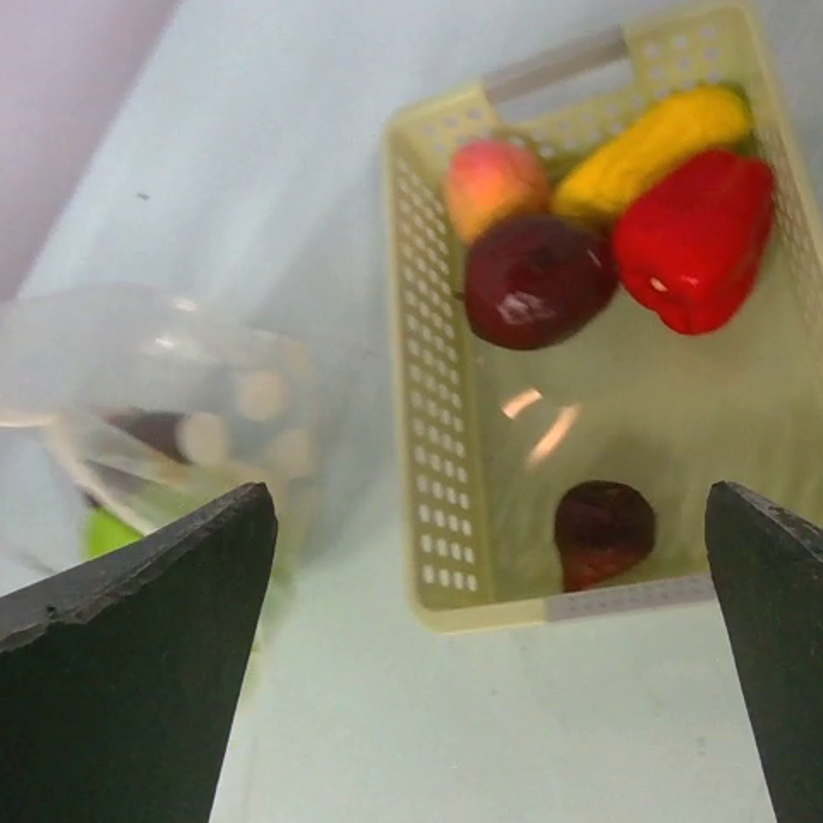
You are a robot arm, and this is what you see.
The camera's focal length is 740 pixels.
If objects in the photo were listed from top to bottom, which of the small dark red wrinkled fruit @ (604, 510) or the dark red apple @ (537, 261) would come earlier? the dark red apple
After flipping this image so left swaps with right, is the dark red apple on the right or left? left
